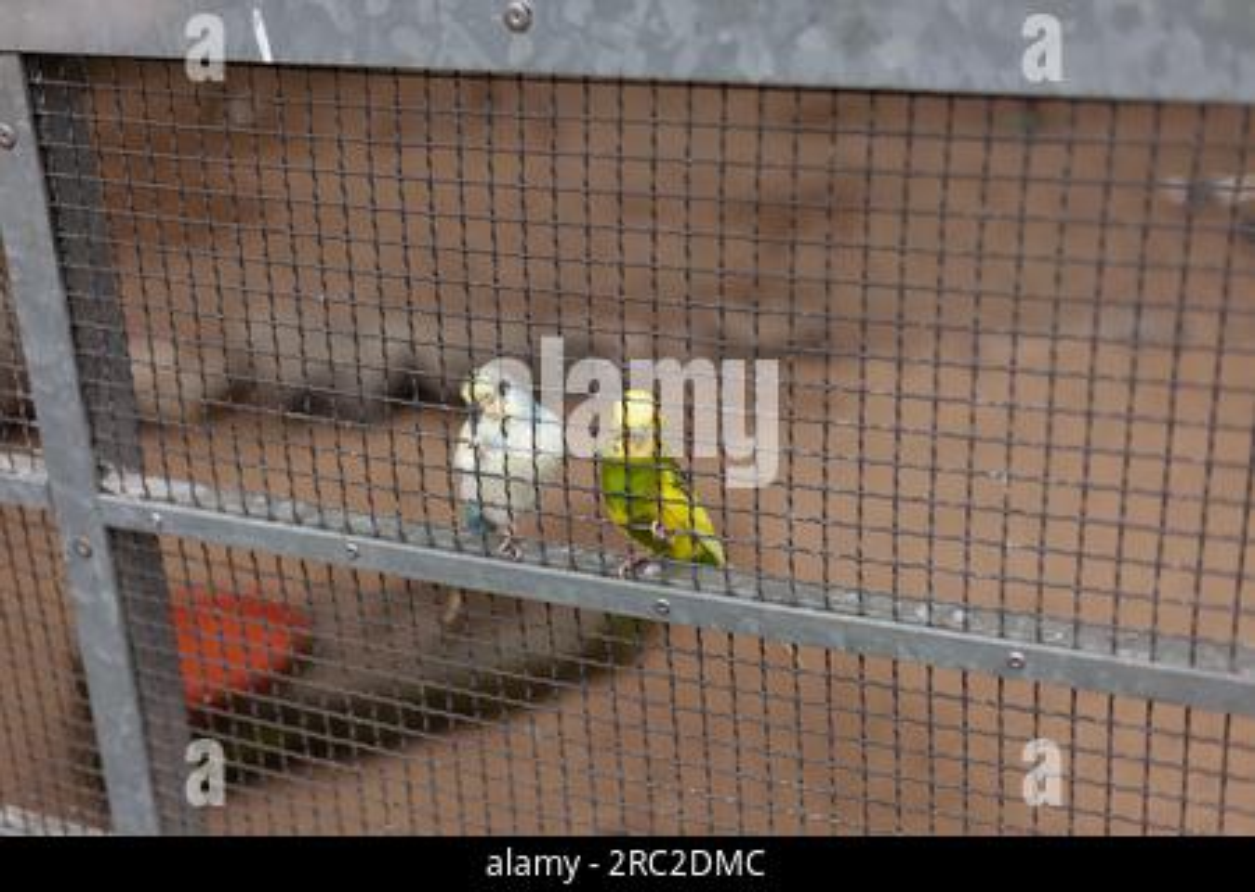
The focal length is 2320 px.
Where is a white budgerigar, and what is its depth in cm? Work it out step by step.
Position in the image: (503, 452)
Endpoints: (500, 363), (503, 553)
Apparent size = √((503 − 500)² + (553 − 363)²) = 190 px
True size ≈ 10.5 cm
Distance = focal length × true size ÷ apparent size = 2320 × 10.5 ÷ 190 = 128.2 cm
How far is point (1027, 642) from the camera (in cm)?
111.5
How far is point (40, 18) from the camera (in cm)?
117.8
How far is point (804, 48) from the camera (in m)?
1.05
